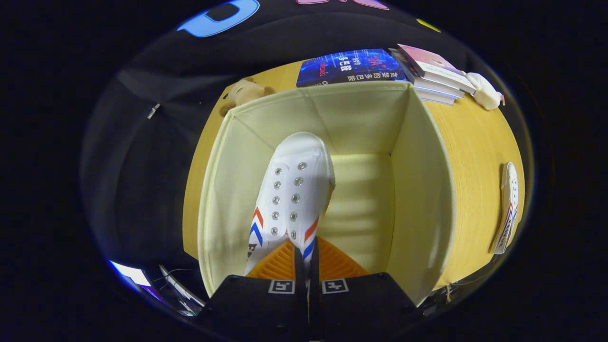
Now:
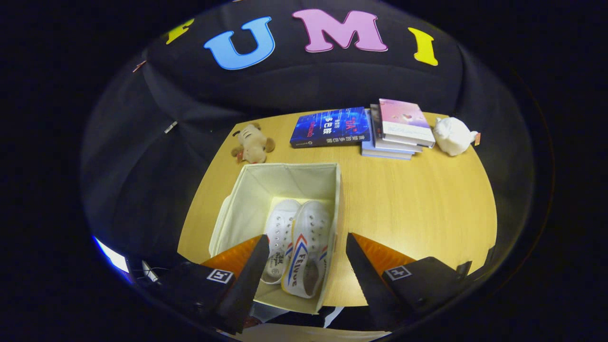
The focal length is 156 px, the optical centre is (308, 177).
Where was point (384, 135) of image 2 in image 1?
[422, 73]
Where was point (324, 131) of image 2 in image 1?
[341, 68]
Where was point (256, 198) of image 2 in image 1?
[259, 164]
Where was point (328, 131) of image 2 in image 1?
[347, 68]
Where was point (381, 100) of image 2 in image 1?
[400, 45]
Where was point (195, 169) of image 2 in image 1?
[190, 148]
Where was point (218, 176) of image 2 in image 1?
[211, 147]
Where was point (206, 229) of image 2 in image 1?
hidden
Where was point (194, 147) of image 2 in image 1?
[184, 125]
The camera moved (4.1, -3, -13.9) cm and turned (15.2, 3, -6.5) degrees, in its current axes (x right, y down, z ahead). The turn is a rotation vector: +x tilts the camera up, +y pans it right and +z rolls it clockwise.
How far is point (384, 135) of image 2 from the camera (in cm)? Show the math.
Same point in image 1: (422, 73)
Lens distortion: too large to triangulate
Estimated depth ≈ 38.8 cm
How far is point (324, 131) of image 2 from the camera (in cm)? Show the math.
Same point in image 1: (341, 68)
Lens distortion: too large to triangulate
Estimated depth ≈ 48.5 cm
